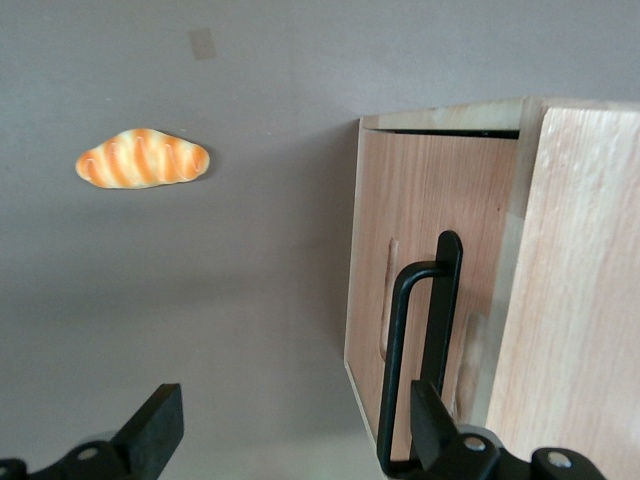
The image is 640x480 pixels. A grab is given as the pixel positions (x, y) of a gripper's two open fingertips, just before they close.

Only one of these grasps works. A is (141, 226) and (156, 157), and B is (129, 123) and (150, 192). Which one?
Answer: B

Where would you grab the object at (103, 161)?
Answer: [[136, 118], [155, 194]]

